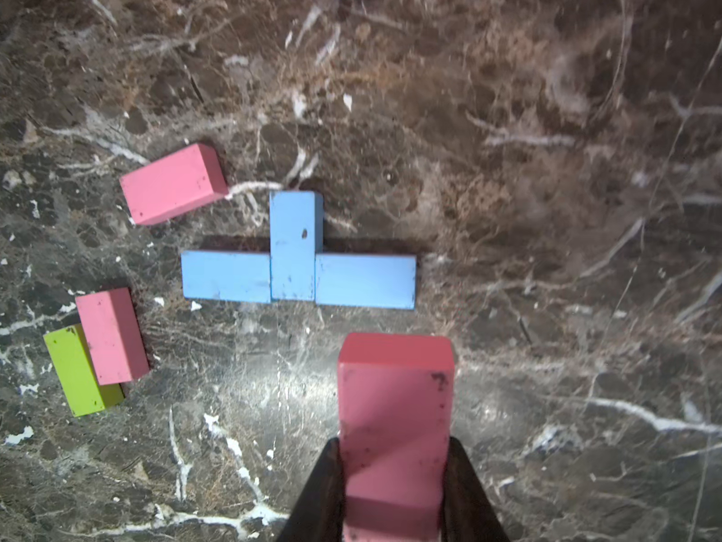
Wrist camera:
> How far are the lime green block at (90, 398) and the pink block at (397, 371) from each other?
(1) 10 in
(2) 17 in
1
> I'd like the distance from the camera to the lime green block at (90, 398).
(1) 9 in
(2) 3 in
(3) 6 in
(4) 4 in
1
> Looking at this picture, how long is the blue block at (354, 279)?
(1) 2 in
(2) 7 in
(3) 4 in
1
